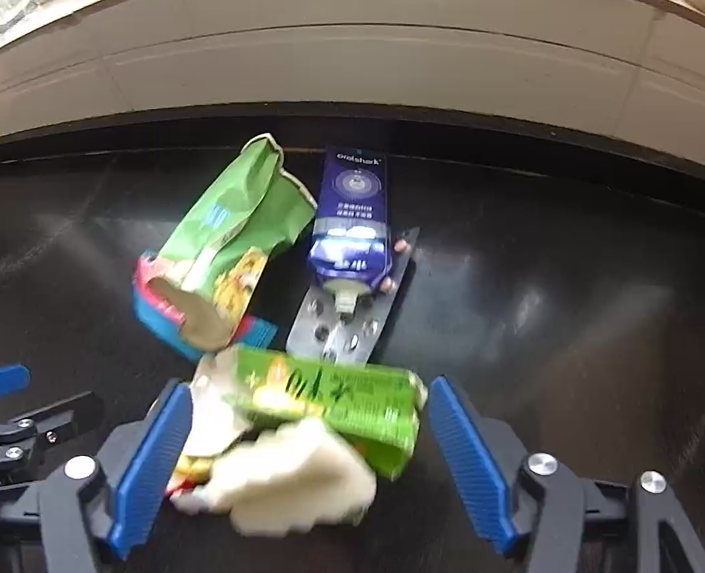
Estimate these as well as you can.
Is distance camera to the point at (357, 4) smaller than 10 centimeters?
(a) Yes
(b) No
(b)

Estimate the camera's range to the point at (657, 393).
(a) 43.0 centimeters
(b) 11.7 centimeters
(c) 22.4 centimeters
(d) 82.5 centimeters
(c)

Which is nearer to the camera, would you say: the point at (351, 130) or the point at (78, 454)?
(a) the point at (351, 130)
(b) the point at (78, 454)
(b)

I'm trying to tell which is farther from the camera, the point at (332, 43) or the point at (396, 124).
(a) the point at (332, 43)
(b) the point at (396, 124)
(b)

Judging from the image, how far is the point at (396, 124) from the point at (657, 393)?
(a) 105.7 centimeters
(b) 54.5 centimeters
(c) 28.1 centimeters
(c)

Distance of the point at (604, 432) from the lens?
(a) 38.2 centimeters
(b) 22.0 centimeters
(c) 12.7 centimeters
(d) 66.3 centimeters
(b)

